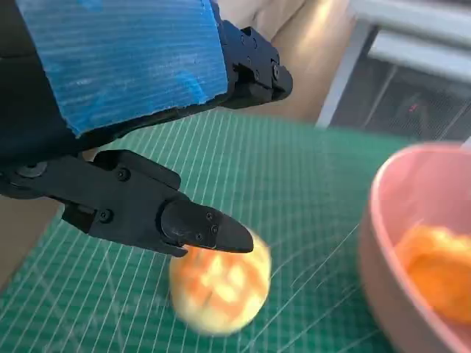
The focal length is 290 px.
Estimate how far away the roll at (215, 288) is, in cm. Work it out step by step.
Real size ≈ 6.9 cm
Edge pixels: (171, 300), (270, 274)
Size in pixels = √((270 - 171)² + (300 - 274)²) = 102 px
Distance = focal length · real size / size in pixels = 290 · 6.9 / 102 = 19.6 cm
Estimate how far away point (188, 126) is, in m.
0.369
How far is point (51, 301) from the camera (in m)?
0.206
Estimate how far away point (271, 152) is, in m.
0.354
